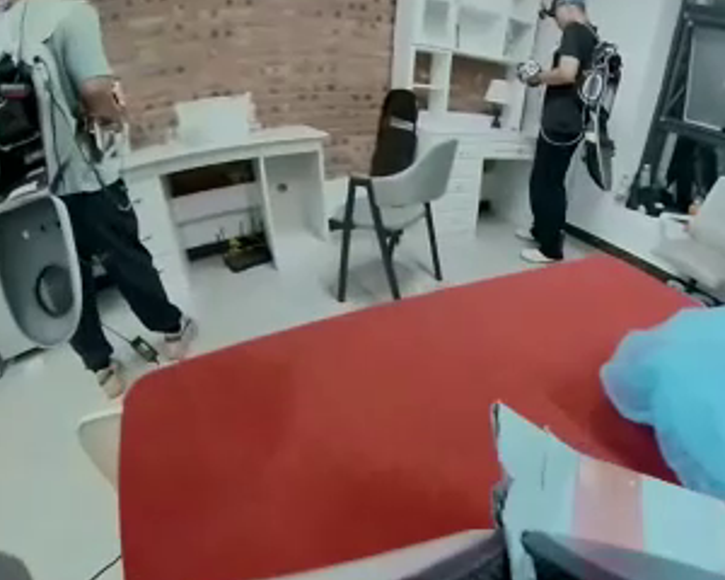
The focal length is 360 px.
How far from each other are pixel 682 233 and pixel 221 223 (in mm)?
2861

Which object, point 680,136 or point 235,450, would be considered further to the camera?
point 680,136

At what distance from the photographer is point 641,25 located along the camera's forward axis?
5.764ft

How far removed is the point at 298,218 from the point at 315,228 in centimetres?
25.2

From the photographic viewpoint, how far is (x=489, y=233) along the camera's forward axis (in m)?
2.678

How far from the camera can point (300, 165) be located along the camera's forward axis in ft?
8.078

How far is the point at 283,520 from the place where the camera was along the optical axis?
0.607 ft

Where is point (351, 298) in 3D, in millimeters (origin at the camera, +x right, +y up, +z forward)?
(-56, -42, 1938)

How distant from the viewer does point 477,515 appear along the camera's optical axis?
0.546 feet

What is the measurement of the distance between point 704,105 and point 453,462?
305.2cm

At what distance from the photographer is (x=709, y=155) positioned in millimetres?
1752

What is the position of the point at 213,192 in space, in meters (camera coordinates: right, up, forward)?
(-0.914, 0.592, 2.358)

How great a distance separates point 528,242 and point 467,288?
2420 mm

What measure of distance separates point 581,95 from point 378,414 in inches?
89.16

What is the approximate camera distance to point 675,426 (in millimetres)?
152

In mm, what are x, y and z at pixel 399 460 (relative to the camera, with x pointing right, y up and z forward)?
(18, -102, 208)

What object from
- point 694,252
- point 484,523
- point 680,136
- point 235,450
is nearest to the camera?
point 484,523

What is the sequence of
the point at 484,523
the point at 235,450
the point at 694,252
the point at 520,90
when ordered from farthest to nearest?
1. the point at 520,90
2. the point at 694,252
3. the point at 235,450
4. the point at 484,523

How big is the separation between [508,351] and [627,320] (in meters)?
0.155

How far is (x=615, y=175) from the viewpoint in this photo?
7.187 ft

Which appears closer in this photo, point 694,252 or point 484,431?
point 484,431

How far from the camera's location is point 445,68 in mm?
2333

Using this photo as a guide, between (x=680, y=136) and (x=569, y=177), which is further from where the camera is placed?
(x=569, y=177)
